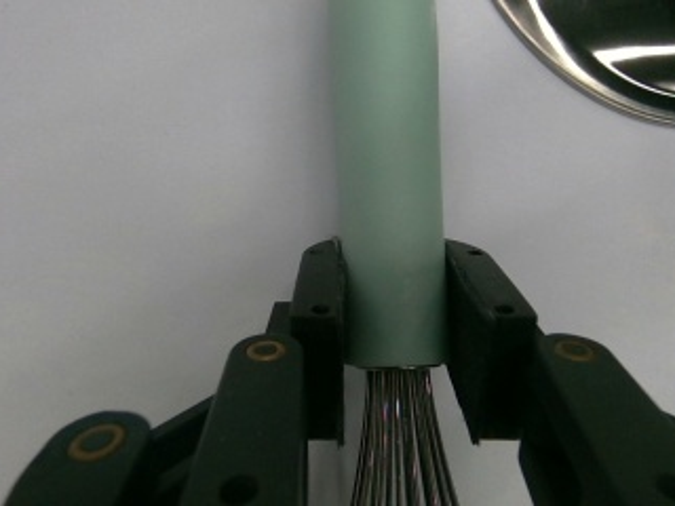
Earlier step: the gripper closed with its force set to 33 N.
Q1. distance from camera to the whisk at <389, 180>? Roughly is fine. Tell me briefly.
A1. Looks like 87mm.

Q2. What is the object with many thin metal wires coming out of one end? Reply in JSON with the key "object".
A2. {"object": "whisk"}

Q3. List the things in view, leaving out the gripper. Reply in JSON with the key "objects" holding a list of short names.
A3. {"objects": ["whisk", "shiny round metal object", "white surface"]}

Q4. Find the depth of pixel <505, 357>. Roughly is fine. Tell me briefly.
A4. 75mm.

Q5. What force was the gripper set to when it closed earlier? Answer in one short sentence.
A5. The gripper's force was set to 33 N.

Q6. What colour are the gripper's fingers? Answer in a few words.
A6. Black or very dark

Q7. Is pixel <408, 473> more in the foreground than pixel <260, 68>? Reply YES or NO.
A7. YES

